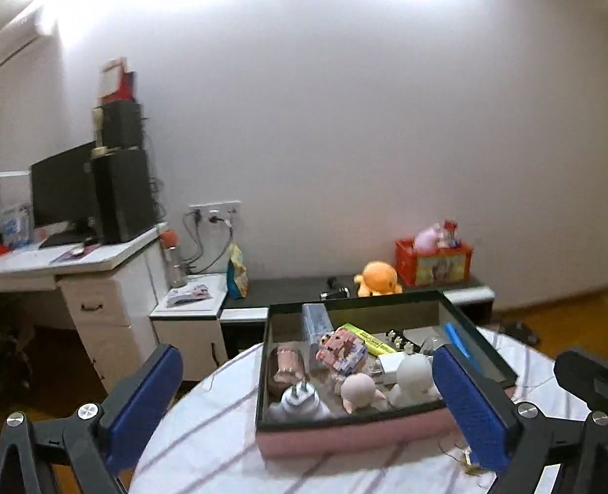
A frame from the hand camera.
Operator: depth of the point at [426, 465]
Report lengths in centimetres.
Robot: 22.0 cm
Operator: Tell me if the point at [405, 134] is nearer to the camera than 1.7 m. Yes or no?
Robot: yes
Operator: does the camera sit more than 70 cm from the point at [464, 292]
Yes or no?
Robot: yes
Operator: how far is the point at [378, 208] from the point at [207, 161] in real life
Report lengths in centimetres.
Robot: 82.6 cm
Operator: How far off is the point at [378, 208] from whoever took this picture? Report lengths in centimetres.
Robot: 139.2 cm
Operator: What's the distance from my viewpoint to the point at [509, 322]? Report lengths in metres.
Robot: 1.525 m
